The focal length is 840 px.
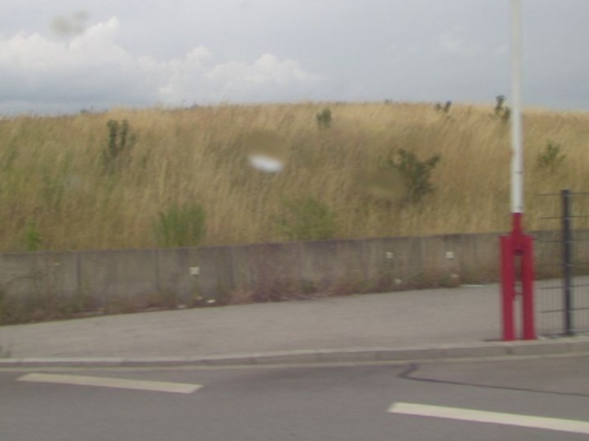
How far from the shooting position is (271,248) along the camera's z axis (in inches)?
454

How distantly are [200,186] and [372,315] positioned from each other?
22.2 ft

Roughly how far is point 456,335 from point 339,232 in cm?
560

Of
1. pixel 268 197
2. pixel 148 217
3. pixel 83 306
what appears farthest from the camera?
pixel 268 197

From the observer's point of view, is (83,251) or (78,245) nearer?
(83,251)

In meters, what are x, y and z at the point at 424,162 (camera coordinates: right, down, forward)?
(3.03, -1.32, 19.66)

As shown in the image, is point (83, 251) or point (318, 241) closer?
point (83, 251)

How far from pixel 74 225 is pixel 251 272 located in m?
3.91

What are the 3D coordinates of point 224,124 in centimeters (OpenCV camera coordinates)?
(-219, -286, 2581)

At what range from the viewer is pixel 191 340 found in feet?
26.1

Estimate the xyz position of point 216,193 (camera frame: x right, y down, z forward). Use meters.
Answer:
(-1.41, -0.46, 14.97)

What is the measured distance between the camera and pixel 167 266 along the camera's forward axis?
433 inches

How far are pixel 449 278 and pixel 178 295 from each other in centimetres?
405

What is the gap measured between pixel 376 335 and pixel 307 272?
382 cm

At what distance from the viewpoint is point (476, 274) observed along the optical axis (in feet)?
41.5

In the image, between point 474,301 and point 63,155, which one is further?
point 63,155

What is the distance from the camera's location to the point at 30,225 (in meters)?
13.2

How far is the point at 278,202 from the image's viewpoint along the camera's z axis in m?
16.0

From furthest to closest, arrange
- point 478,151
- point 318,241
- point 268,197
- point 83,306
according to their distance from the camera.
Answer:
point 478,151, point 268,197, point 318,241, point 83,306

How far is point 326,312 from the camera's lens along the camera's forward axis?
31.8ft

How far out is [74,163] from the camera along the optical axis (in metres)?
15.1

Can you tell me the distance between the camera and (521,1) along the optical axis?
7.29 meters

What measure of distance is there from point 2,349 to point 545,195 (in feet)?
50.8
